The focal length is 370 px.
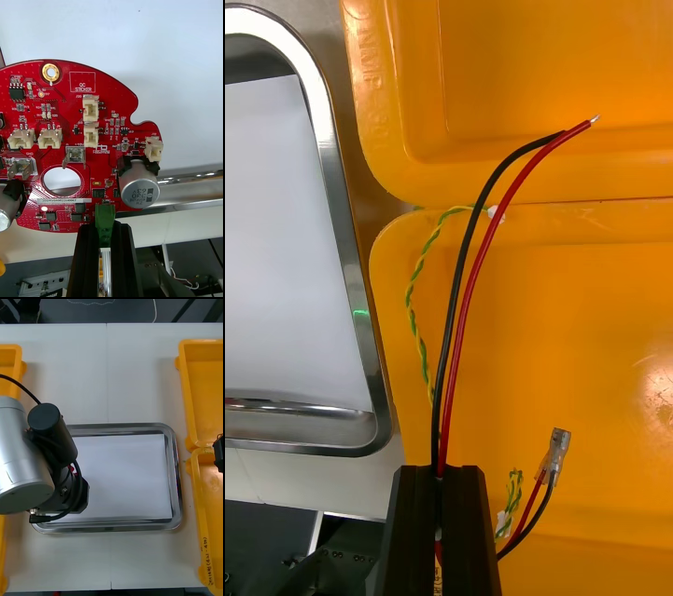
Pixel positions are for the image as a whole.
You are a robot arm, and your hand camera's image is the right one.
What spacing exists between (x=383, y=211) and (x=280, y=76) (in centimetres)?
8.1

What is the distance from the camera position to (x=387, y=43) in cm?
11.5

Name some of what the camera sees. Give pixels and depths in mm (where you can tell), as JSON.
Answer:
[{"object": "metal terminal", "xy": [554, 441]}, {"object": "yellow bins", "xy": [552, 82], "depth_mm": 166}, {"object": "twisted yellow-green strand", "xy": [409, 301]}]

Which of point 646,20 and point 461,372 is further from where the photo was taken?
point 461,372

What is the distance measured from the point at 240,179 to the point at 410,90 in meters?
0.132

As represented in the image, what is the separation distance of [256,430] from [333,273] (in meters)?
0.142

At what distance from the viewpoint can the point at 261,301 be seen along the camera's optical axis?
9.65 inches

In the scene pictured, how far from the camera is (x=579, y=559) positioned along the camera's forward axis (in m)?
0.287

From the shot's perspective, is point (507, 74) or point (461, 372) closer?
point (507, 74)

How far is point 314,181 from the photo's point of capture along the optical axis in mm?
202

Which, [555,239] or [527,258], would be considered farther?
[527,258]

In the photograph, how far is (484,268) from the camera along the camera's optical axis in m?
0.210

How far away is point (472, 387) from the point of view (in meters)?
0.248

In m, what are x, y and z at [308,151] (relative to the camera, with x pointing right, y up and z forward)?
(-0.071, 0.078, 0.195)

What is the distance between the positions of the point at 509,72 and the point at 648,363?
0.177 m

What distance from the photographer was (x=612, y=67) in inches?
6.28

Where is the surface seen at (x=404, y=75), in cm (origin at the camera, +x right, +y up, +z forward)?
(-1.2, 7.4, 12.1)

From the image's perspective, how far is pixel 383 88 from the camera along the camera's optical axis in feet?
0.394
